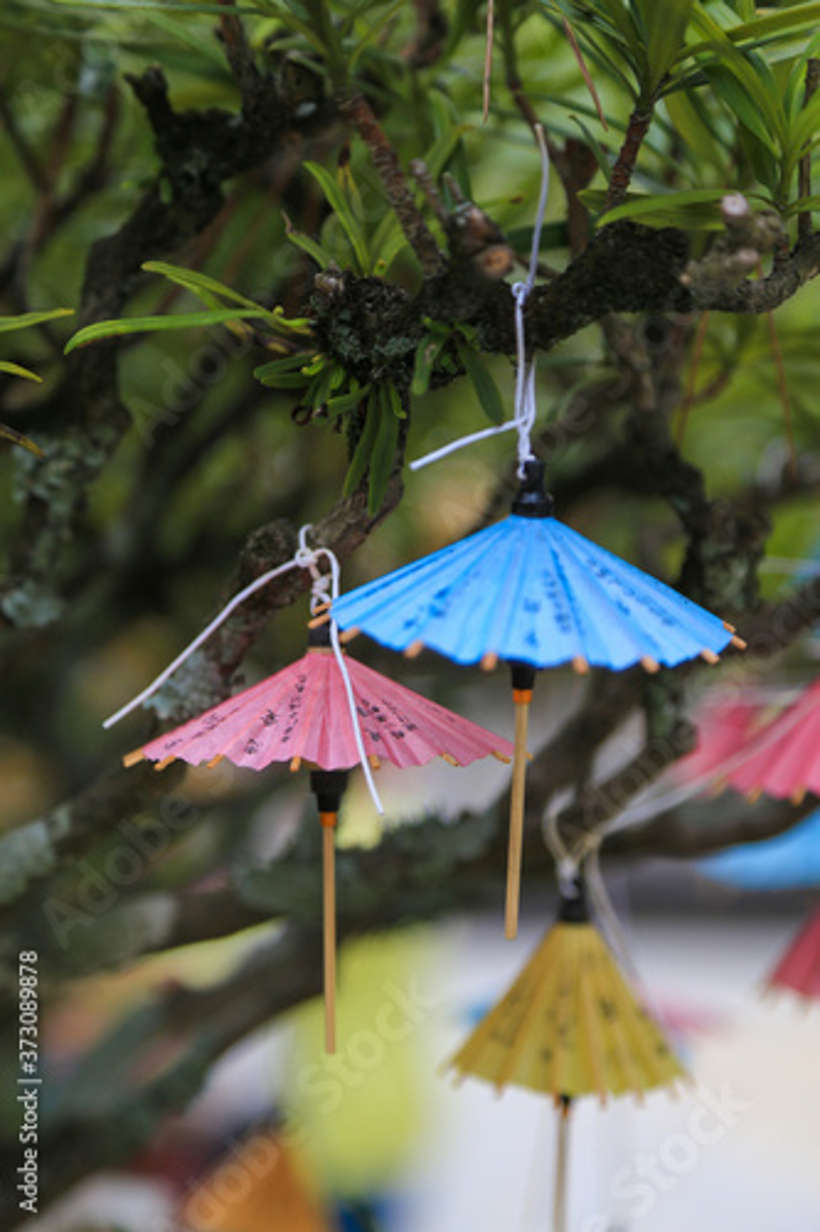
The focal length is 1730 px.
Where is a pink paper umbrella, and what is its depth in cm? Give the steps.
Pixel: (323, 745)
Edge pixels: (136, 750), (510, 750)
Size in pixels = 510 - 136 = 374 px
True size ≈ 10.5 cm
Distance = focal length * true size / size in pixels = 1730 * 10.5 / 374 = 48.6 cm
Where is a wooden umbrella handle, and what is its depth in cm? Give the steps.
Pixel: (518, 811)
Edge pixels: (510, 940), (523, 691)
Size in pixels = sqrt((523 - 510)^2 + (940 - 691)^2) = 249 px
True size ≈ 6.9 cm
Distance = focal length * true size / size in pixels = 1730 * 6.9 / 249 = 47.9 cm
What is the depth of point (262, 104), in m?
0.57
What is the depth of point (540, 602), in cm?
44.4
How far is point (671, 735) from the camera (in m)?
0.64
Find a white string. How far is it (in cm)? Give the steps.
Pixel: (520, 348)
Edge pixels: (520, 476), (542, 129)
Size in pixels = sqrt((542 - 520)^2 + (476 - 129)^2) = 348 px
True size ≈ 9.9 cm
Distance = focal length * true size / size in pixels = 1730 * 9.9 / 348 = 49.2 cm
